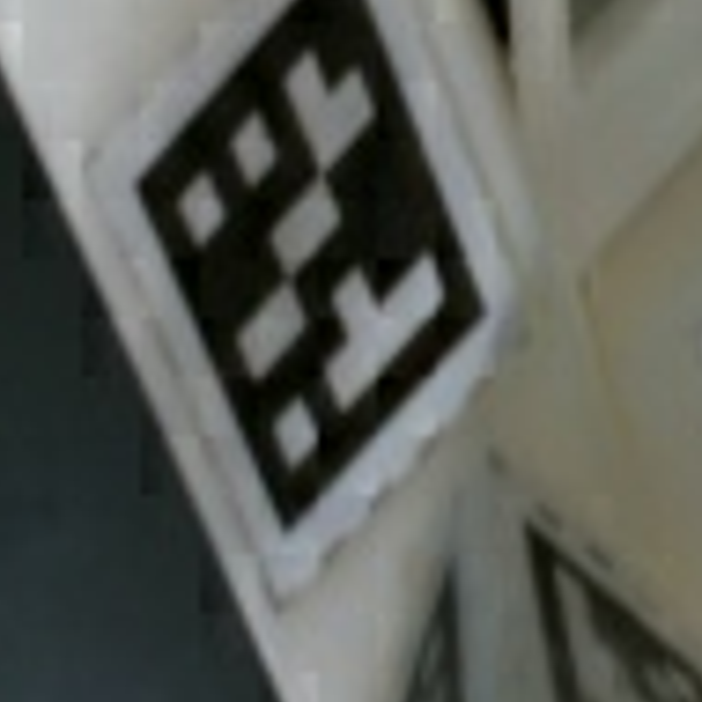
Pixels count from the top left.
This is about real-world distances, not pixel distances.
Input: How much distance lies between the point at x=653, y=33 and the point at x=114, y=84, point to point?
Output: ~44 millimetres
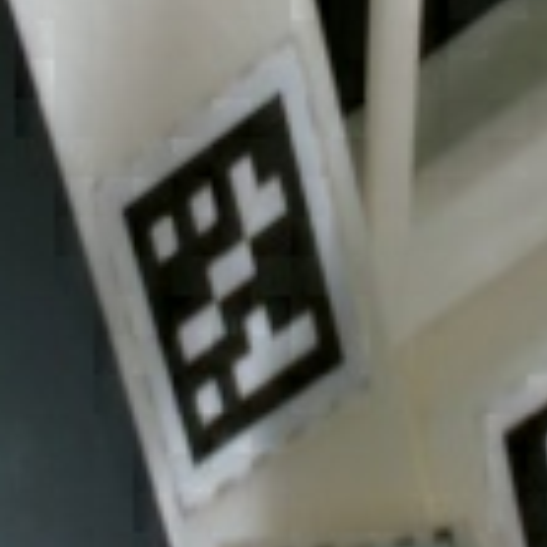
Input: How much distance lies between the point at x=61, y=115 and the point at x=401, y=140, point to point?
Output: ~41 millimetres
